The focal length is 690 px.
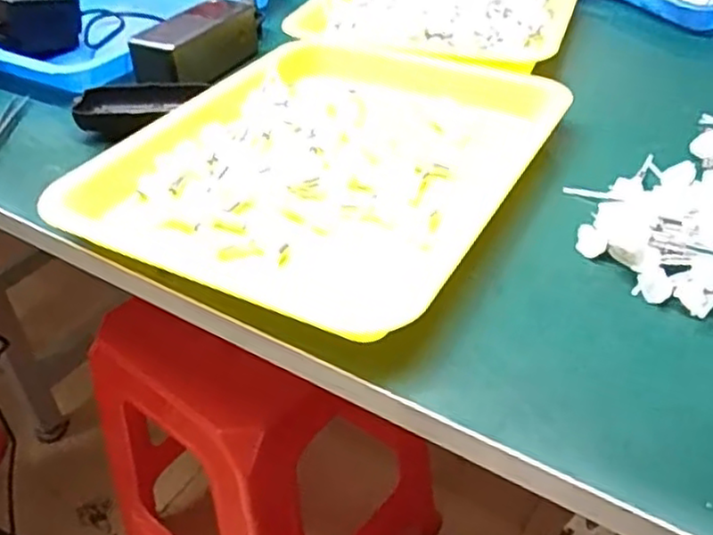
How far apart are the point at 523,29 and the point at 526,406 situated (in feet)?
1.537

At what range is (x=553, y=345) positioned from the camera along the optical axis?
365mm

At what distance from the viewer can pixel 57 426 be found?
1.253m

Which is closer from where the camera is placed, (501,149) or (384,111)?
(501,149)

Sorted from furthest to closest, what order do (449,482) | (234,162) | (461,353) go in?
1. (449,482)
2. (234,162)
3. (461,353)

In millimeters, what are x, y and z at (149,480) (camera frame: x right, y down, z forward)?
(-308, 316, 1024)

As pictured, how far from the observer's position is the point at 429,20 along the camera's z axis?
66.1cm

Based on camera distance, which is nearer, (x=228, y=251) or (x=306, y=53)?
(x=228, y=251)

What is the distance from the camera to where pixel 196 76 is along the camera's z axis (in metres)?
0.625

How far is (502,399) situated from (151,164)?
29.4cm

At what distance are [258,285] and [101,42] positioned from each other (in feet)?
1.464

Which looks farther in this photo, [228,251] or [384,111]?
[384,111]

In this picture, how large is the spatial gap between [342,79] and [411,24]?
124mm

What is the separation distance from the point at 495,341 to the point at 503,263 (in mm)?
67

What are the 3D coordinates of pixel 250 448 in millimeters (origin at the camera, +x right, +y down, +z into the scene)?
(-101, 174, 659)

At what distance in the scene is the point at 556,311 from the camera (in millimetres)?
384

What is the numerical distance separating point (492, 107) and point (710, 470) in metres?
0.322

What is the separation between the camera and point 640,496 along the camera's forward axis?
0.298 m

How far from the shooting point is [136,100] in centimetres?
59.1

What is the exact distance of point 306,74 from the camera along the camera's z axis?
23.35 inches

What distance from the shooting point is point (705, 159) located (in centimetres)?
49.1

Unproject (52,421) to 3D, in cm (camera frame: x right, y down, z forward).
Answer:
(-55.0, 27.8, 124.2)

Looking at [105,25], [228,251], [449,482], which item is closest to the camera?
[228,251]
